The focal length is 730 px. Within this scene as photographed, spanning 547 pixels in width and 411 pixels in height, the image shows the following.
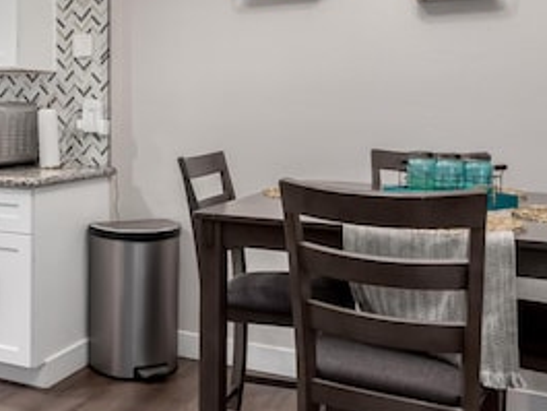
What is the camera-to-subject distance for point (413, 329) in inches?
66.0

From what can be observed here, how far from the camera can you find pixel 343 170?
3.37 metres

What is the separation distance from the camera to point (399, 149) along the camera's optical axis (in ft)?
10.8

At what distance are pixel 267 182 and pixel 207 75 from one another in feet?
1.95

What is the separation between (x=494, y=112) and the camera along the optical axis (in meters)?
3.17

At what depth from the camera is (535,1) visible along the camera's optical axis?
121 inches

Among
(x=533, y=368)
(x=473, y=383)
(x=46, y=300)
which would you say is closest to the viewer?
(x=473, y=383)

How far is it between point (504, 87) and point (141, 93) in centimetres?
165

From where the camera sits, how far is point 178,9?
351cm

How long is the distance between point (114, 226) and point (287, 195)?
1.88 metres

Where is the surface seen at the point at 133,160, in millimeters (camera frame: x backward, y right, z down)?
(-3692, -720, -230)

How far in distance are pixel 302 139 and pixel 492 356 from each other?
1.76 metres

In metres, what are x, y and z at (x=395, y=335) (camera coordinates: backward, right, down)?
(-1.69, 0.25, 0.27)

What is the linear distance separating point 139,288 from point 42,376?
0.57 m

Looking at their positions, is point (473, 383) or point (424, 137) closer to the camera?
point (473, 383)

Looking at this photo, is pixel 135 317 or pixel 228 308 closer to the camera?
pixel 228 308

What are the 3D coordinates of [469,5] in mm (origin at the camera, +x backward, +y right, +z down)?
(-3136, 785, -828)

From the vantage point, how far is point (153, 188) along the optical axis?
367 centimetres

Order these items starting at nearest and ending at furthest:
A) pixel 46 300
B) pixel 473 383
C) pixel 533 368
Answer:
pixel 473 383
pixel 533 368
pixel 46 300

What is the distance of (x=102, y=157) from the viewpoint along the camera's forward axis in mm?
3556

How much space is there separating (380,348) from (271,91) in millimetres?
1790

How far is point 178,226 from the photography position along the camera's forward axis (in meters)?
3.48

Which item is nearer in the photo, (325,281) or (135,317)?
(325,281)
